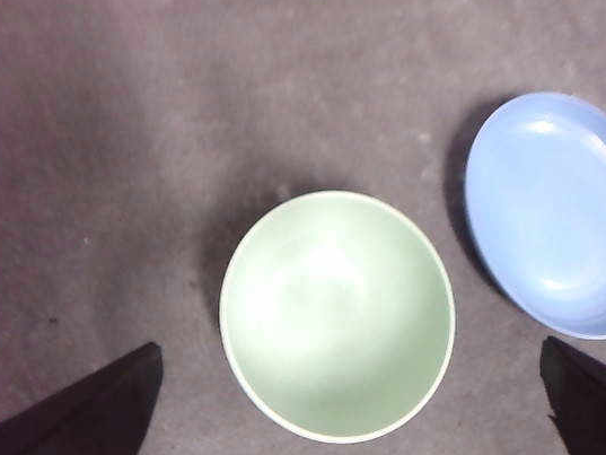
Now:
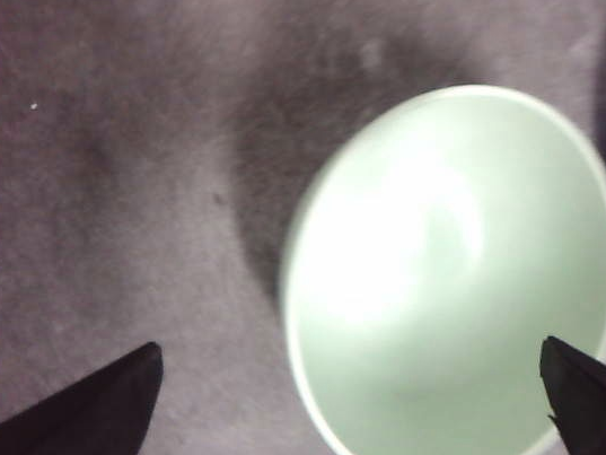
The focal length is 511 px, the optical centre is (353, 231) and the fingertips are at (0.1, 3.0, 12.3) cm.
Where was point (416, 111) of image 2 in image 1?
[295, 208]
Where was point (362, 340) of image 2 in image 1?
[289, 361]
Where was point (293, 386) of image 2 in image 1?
[246, 398]
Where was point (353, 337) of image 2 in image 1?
[283, 359]
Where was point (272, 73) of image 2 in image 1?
[222, 209]
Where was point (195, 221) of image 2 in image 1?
[178, 298]
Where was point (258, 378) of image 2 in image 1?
[224, 402]
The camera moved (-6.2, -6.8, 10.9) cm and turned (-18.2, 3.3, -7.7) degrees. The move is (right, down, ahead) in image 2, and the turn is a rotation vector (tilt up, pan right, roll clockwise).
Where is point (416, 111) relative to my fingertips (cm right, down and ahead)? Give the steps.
Same point in image 1: (295, 208)
Lens distortion: small
Corrected for the turn = (295, 208) rotated by (18.2, -3.3, 7.7) degrees = (275, 26)
Parallax in x = 275 − 416 = -141 px
Pixels from centre = 275 − 353 = -78 px
Depth = (focal length × move right − pixels from centre × move ahead) ÷ parallax = (511 × (-6.2) − (-78) × 10.9) ÷ (-141) = (-3168.2 − (-850.2)) ÷ (-141) = -2318 ÷ (-141) = 16.4 cm
Right of the camera = (x − centre x) × depth ÷ focal length = (416 − 353) × 16.4 ÷ 511 = 2.0 cm
Down from the camera = (y − centre y) × depth ÷ focal length = (111 − 231) × 16.4 ÷ 511 = -3.9 cm
Offset = (right, down, depth) − fingertips = (2.0, -3.9, 16.4) − (0.1, 3.0, 12.3) = (1.9, -6.9, 4.1) cm
Between the fingers? no
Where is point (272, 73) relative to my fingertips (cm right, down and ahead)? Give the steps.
Same point in image 1: (222, 209)
Lens distortion: small
Corrected for the turn = (222, 209) rotated by (18.2, -3.3, 7.7) degrees = (195, 15)
Parallax in x = 195 − 272 = -77 px
Pixels from centre = 195 − 353 = -158 px
Depth = (focal length × move right − pixels from centre × move ahead) ÷ parallax = (511 × (-6.2) − (-158) × 10.9) ÷ (-77) = (-3168.2 − (-1722.2)) ÷ (-77) = -1446 ÷ (-77) = 18.8 cm
Right of the camera = (x − centre x) × depth ÷ focal length = (272 − 353) × 18.8 ÷ 511 = -3.0 cm
Down from the camera = (y − centre y) × depth ÷ focal length = (73 − 231) × 18.8 ÷ 511 = -5.8 cm
Offset = (right, down, depth) − fingertips = (-3.0, -5.8, 18.8) − (0.1, 3.0, 12.3) = (-3.1, -8.8, 6.5) cm
Between the fingers? no
